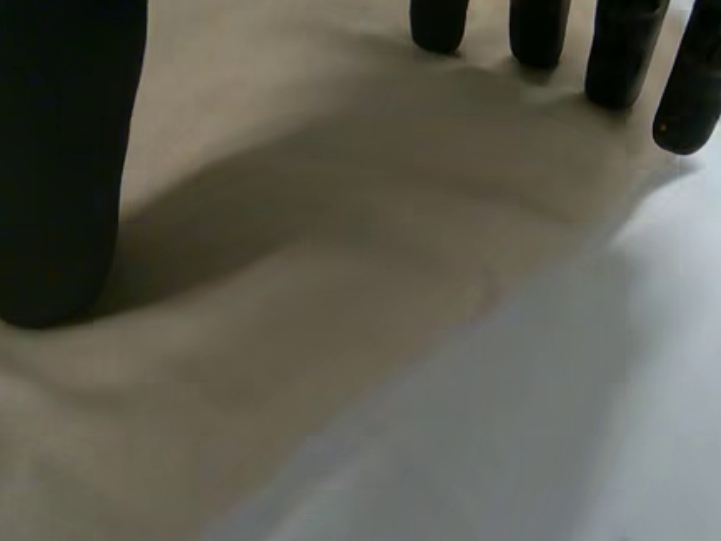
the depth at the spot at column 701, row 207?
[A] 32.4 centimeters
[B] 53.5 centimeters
A
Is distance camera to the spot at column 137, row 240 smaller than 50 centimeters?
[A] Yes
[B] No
A
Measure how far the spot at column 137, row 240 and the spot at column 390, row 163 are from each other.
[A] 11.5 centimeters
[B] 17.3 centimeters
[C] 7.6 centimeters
A
